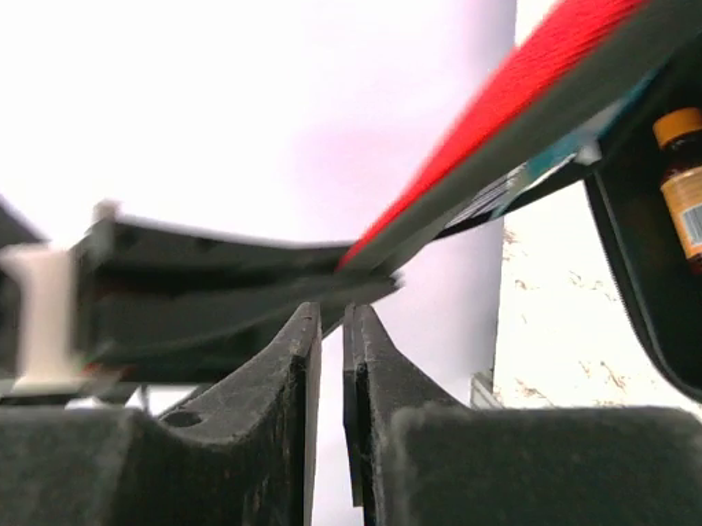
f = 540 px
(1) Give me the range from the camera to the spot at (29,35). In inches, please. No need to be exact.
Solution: 18 inches
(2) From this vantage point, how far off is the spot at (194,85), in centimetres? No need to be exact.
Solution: 52 centimetres
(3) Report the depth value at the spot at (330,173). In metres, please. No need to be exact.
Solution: 0.59 metres
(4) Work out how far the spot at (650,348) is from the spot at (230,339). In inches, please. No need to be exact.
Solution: 10 inches
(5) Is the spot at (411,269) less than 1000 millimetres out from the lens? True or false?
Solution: true
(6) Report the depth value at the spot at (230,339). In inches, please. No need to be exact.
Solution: 9 inches
